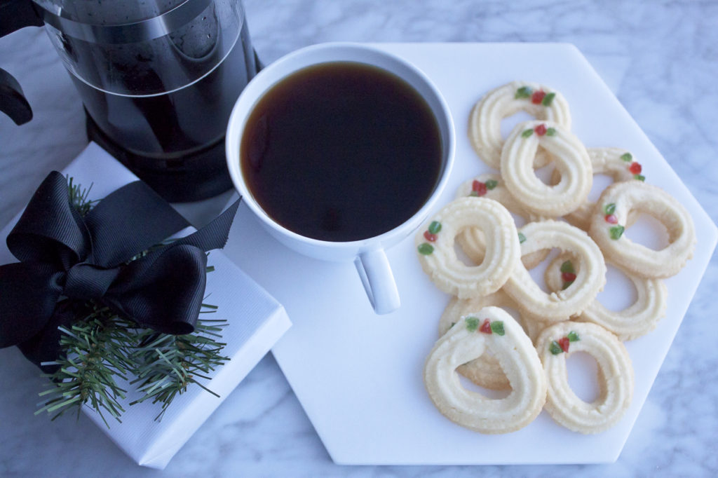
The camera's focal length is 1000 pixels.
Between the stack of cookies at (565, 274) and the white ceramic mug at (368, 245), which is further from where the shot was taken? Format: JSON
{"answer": "stack of cookies"}
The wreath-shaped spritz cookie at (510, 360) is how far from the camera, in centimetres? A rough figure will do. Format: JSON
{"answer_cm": 43}
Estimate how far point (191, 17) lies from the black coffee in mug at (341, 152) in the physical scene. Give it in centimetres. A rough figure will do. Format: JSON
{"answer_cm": 8}
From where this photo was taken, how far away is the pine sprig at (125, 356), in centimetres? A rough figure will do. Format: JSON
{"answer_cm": 40}
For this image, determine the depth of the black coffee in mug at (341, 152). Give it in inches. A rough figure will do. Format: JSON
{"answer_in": 16}
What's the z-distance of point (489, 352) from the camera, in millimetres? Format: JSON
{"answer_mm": 438}
